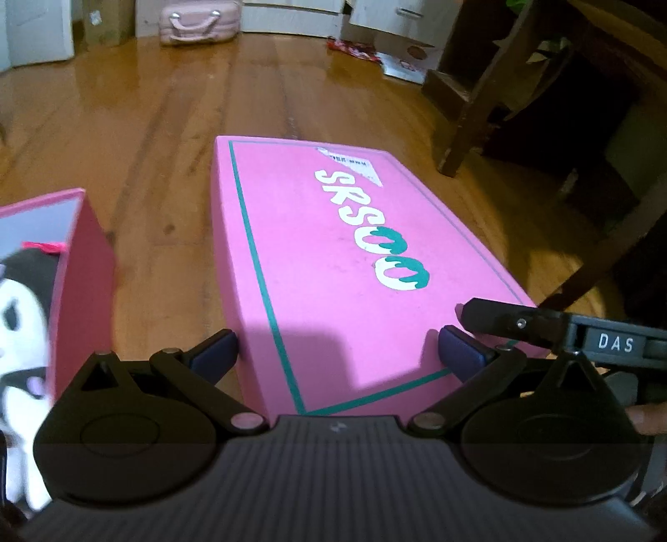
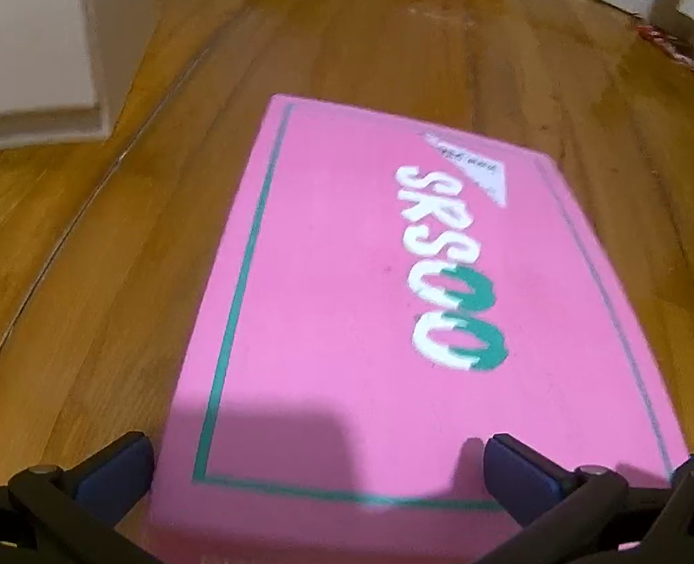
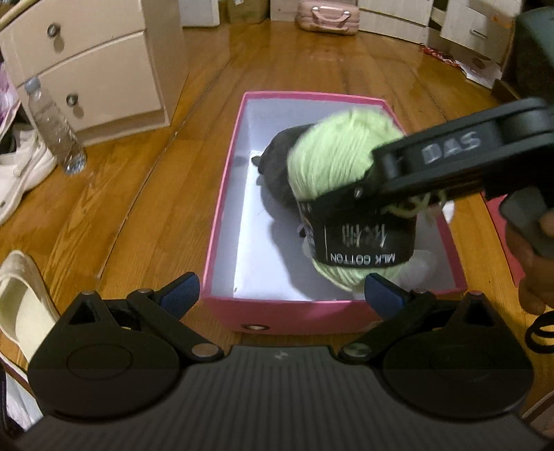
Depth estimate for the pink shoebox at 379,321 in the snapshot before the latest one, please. ~17.2 cm
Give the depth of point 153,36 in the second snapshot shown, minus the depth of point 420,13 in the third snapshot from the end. -19.0 cm
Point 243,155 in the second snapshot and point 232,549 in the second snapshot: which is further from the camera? point 243,155 in the second snapshot
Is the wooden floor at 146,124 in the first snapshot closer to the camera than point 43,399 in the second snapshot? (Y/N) N
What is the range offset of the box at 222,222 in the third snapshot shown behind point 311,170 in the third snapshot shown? ~6.6 cm
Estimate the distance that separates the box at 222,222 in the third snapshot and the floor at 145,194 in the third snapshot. ~21.5 cm
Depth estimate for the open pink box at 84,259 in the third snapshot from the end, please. ~20.3 cm
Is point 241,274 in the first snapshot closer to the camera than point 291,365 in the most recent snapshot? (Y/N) N
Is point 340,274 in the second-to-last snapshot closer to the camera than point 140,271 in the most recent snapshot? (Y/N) Y
